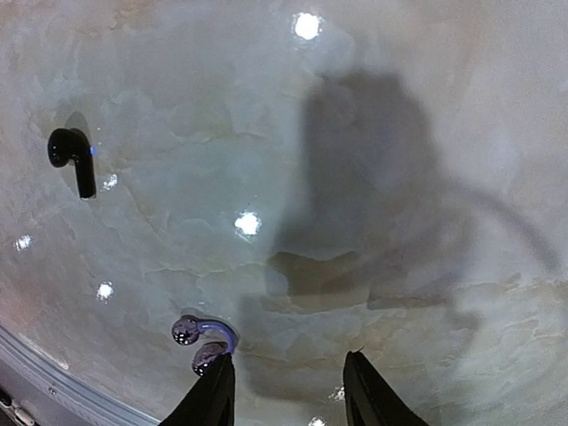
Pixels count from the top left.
Which one is more in the foreground, point column 232, row 229 or point column 480, row 171?
A. point column 480, row 171
B. point column 232, row 229
A. point column 480, row 171
Would point column 129, row 348 be farther from the viewpoint than point column 430, row 377?
A. Yes
B. No
A. Yes
I'd like to know the distance between point column 430, row 377 and point column 121, row 160.
A. 33.1 centimetres
B. 17.1 centimetres
C. 64.0 centimetres
D. 123.7 centimetres
B. 17.1 centimetres
